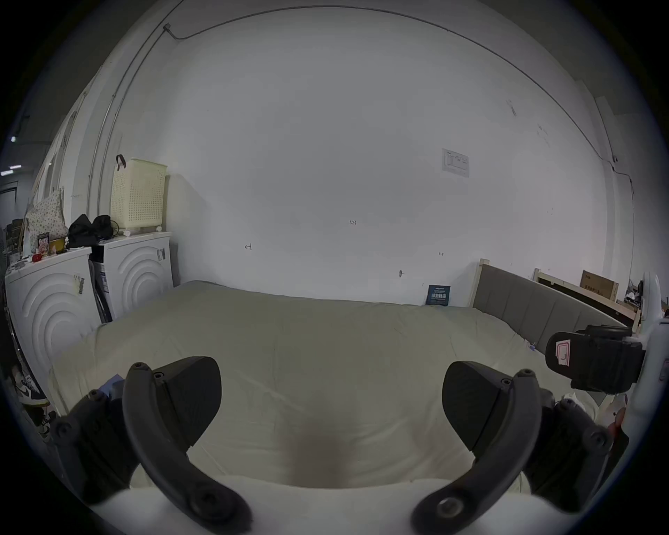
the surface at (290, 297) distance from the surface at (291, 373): 0.65m.
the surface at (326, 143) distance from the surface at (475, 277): 1.34m.
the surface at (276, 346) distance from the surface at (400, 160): 1.19m.
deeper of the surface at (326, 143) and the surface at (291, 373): The surface at (326, 143).
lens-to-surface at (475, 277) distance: 1.18m.
